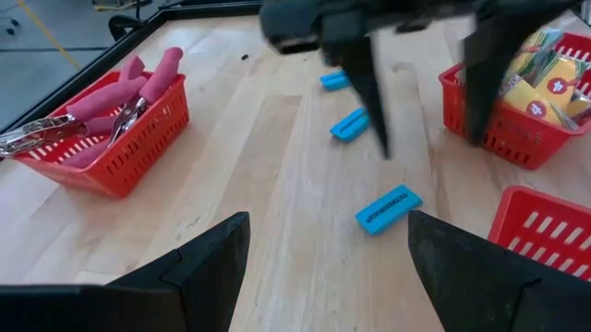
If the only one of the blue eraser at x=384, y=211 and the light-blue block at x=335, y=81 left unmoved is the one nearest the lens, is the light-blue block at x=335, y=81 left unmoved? no
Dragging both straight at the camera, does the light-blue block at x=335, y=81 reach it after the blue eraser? yes
